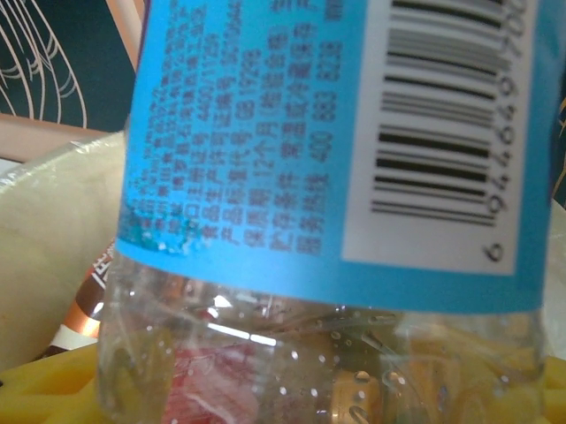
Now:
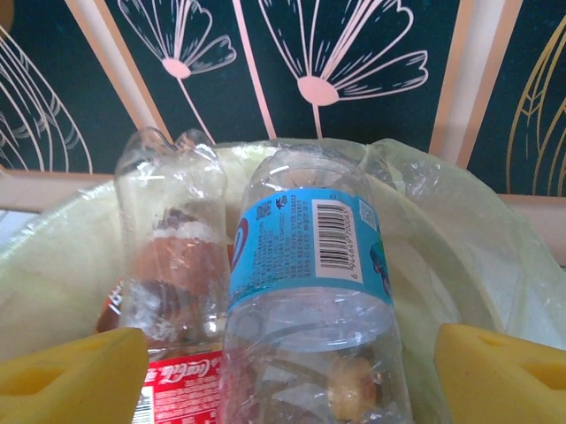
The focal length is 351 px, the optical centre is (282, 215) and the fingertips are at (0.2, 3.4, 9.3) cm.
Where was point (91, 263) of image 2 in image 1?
[78, 226]
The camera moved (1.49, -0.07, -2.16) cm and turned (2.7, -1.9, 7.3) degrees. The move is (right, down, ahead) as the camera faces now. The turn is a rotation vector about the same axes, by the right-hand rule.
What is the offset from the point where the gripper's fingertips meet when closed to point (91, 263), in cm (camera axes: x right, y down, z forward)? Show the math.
Same point in image 1: (78, 226)
Lens distortion: small
Corrected for the turn = (78, 226) rotated by (-2.7, 1.9, -7.3) degrees = (96, 267)
Disparity in x = 96 - 91 = 5 px, too small to triangulate
Estimated depth: about 22.3 cm
Right of the camera: about -12.3 cm
Down from the camera: about 3.1 cm
Offset = (right, down, depth) - fingertips = (-12.3, 3.1, 22.3) - (0.2, 3.4, 9.3) = (-12.5, -0.3, 13.0) cm
Would the fingertips close on that exact spot? no
